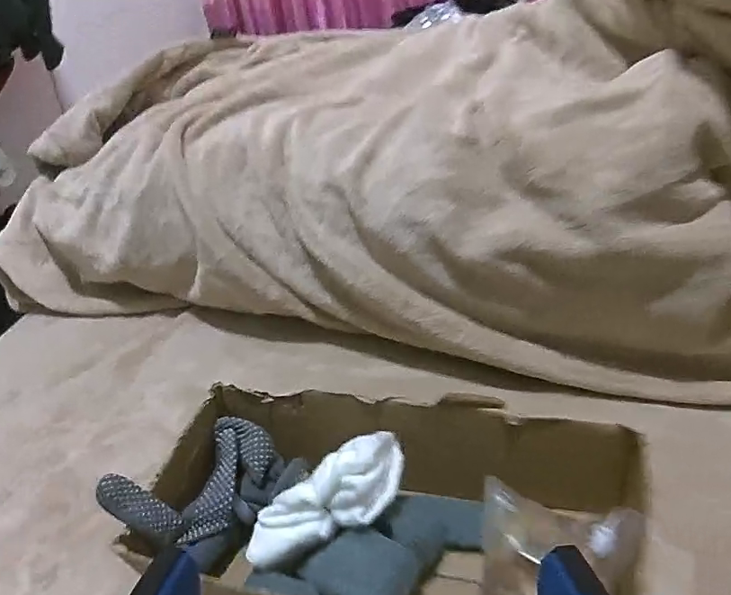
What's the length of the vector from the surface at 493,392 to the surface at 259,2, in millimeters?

2717 millimeters

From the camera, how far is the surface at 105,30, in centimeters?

202.7 centimeters

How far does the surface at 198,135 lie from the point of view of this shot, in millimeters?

528 millimeters

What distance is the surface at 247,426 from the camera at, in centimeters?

31.5 centimeters

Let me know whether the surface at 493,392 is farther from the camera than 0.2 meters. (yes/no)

yes

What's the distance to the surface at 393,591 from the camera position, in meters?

0.221 meters

